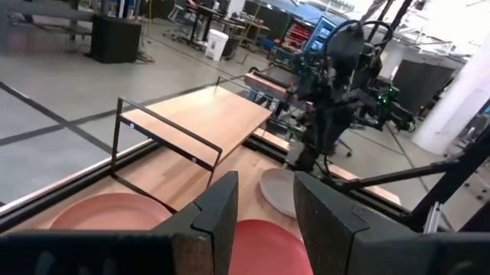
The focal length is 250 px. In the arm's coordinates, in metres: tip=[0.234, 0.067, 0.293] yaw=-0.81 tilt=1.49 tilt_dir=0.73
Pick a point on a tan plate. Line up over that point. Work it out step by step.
Tan plate: at (107, 212)
Spot straight below the gripper: below the picture
Offset right in the picture ≈ -0.162 m
Offset up in the picture ≈ 0.241 m
Picture right, in the arm's axes = (cos(yaw), sin(yaw)) = (cos(-0.81), sin(-0.81)) = (0.689, -0.724)
Picture up, in the arm's axes = (-sin(yaw), cos(yaw)) = (0.724, 0.689)
Move = offset right × picture right + offset up × picture up = -0.162 × (0.689, -0.724) + 0.241 × (0.724, 0.689) = (0.063, 0.283) m
New position = tip + move = (0.234, 0.067) + (0.063, 0.283) = (0.297, 0.350) m
Length of the move = √(0.063² + 0.283²) = 0.290 m
Lined up already (within 0.02 m)? 0.290 ≥ 0.02, so no
